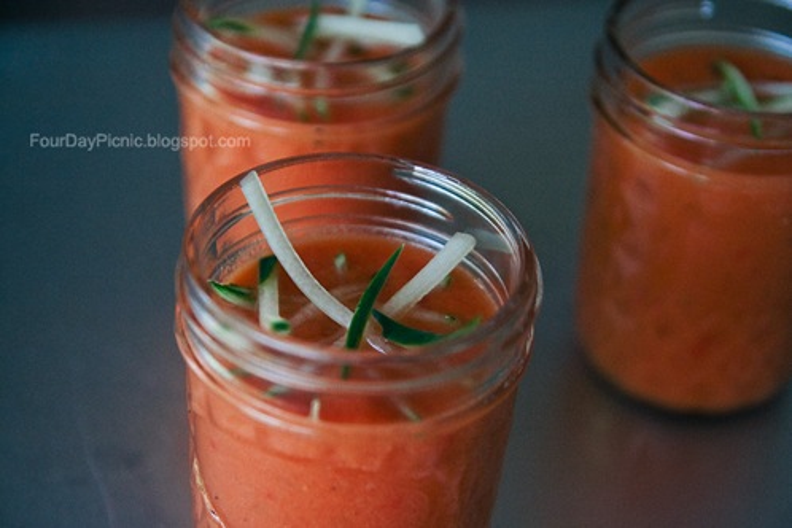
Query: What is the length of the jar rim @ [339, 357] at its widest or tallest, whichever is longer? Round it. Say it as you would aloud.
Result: Three inches
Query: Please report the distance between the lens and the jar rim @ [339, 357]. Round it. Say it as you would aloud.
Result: Fourteen inches
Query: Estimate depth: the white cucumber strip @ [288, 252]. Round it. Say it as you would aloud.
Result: Sixteen inches
